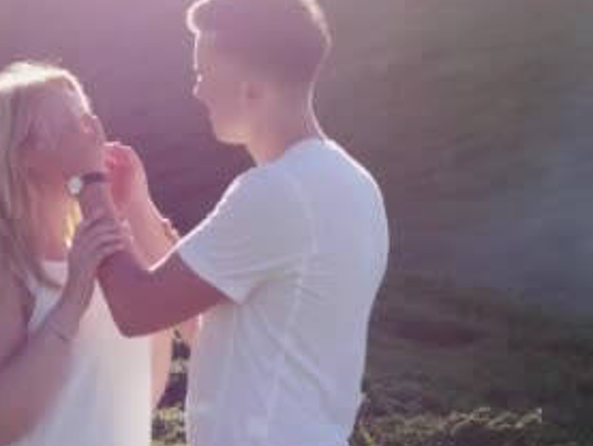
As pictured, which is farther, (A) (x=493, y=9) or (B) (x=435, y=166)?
(A) (x=493, y=9)

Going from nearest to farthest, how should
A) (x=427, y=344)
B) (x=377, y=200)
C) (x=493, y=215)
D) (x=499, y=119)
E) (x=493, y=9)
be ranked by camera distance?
(x=377, y=200) < (x=427, y=344) < (x=493, y=215) < (x=499, y=119) < (x=493, y=9)

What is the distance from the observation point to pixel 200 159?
39746 millimetres

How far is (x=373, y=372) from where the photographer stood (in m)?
17.3

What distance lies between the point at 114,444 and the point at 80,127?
0.91m

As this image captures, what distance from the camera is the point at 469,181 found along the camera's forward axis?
3539cm

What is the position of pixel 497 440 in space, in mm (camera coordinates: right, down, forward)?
(1914, 2074, 13666)

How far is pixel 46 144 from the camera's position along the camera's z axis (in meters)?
3.92

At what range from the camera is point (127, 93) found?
159ft

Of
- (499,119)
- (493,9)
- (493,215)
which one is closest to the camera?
(493,215)

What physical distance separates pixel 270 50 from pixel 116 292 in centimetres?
76

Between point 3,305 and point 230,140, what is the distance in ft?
2.57

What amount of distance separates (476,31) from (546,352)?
28230mm

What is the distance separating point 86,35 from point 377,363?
37.8 meters

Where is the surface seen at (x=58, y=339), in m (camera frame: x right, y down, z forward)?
(-0.64, 0.31, 3.74)

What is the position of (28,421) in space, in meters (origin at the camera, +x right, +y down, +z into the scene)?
(-0.72, 0.54, 3.77)

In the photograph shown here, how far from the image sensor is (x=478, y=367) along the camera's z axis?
749 inches

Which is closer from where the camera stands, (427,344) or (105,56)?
(427,344)

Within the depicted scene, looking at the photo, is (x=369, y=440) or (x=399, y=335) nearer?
(x=369, y=440)

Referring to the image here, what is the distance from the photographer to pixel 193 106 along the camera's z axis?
148 feet

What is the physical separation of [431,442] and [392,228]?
64.4 feet

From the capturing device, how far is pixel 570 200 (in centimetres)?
3252

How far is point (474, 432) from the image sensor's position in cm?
1368
